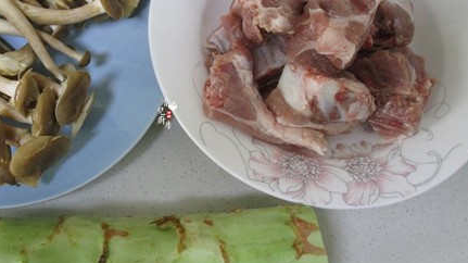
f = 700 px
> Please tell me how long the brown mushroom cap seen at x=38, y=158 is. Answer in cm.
about 4.0 cm
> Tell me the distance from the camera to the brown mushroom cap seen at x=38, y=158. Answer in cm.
about 42.1 cm
